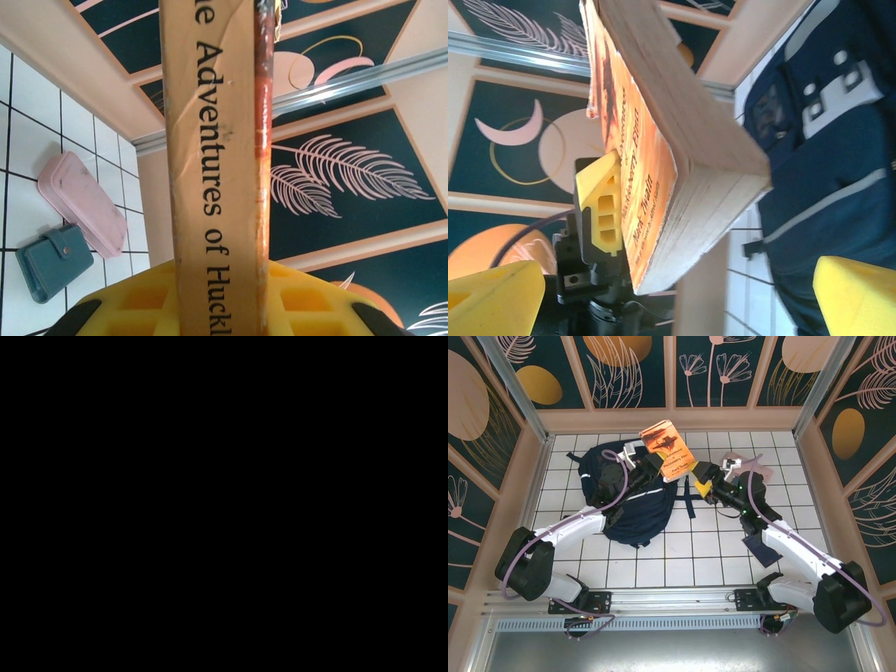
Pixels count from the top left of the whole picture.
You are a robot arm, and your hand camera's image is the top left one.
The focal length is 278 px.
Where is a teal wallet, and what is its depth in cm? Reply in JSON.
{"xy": [54, 261], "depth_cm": 37.2}
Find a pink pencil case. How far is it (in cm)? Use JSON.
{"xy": [83, 204], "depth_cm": 44.3}
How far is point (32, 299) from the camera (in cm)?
34.4
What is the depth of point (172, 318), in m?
0.058
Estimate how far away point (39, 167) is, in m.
0.413
